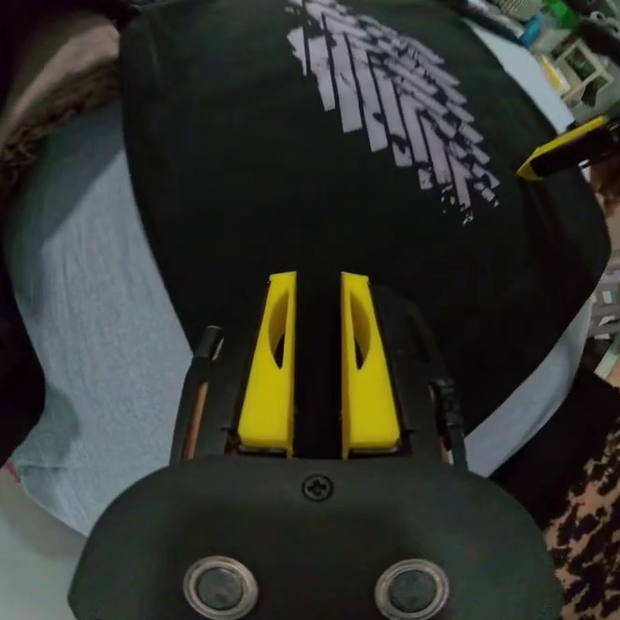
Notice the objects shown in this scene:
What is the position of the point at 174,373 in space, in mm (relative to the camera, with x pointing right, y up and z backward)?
(-98, -48, -177)

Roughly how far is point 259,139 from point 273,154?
20mm

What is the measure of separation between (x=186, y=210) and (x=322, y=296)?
0.122m

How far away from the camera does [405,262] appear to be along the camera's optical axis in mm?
196

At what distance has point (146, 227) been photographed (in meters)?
0.177

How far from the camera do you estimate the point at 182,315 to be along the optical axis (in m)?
0.178

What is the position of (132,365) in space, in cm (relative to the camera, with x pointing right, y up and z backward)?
(-13.5, -4.5, -17.4)

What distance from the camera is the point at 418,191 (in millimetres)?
200

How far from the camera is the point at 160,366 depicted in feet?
0.579

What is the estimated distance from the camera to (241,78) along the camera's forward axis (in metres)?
0.185

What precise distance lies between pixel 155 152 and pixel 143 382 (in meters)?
0.188

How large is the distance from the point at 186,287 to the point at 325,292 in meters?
0.101

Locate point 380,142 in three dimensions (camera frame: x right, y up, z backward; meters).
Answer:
(0.062, 0.145, -0.197)

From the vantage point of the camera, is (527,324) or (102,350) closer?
(102,350)

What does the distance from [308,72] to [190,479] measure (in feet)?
1.003

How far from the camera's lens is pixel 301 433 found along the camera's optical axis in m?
0.184

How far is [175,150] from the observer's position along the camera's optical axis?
178 mm

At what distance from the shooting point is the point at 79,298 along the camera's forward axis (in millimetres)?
170

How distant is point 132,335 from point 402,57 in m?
0.398
